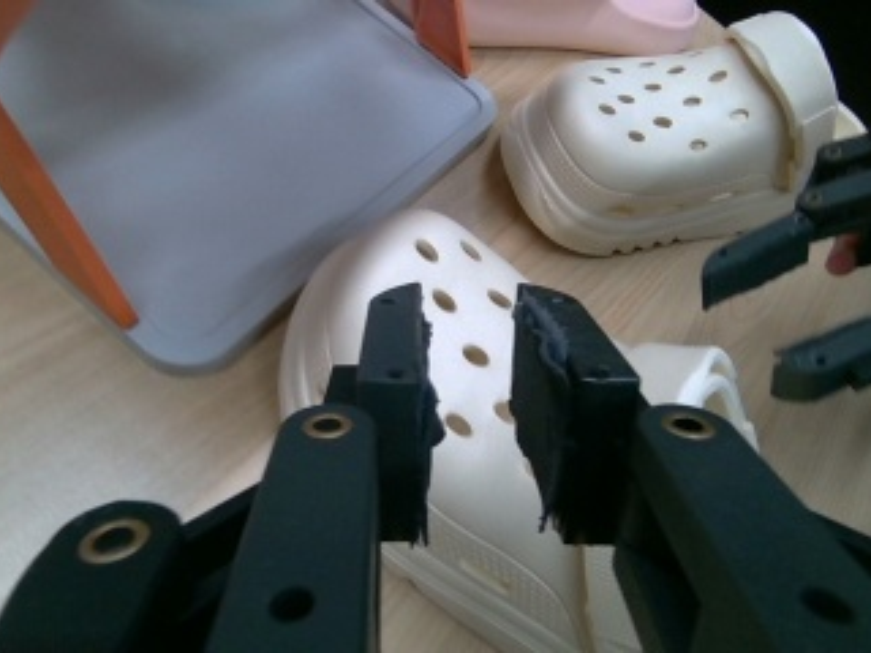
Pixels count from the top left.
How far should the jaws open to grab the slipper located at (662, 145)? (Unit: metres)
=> 0.106 m
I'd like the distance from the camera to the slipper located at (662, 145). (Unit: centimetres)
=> 28.4 cm
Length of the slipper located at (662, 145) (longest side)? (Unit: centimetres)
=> 16.1 cm
